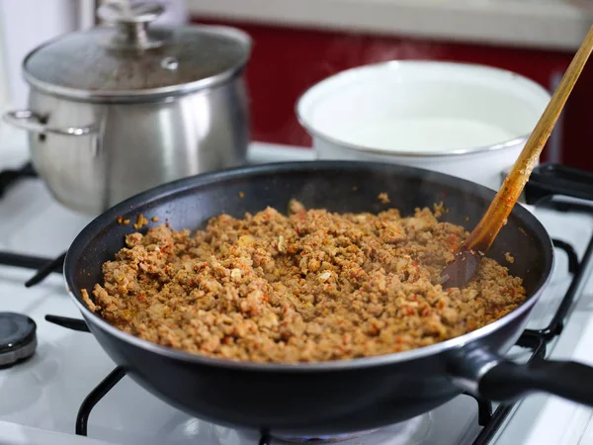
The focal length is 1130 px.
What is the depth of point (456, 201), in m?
0.739
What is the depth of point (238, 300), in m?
0.640
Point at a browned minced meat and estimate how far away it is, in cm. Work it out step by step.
Pixel: (299, 285)
Endpoints: (86, 294), (519, 285)
Apparent span = √((519 - 86)² + (294 - 285)²) = 433 px
Actual span ≈ 25.6 cm
Depth = focal length · actual span / apparent span = 1130 · 25.6 / 433 = 66.8 cm
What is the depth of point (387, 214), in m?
0.767
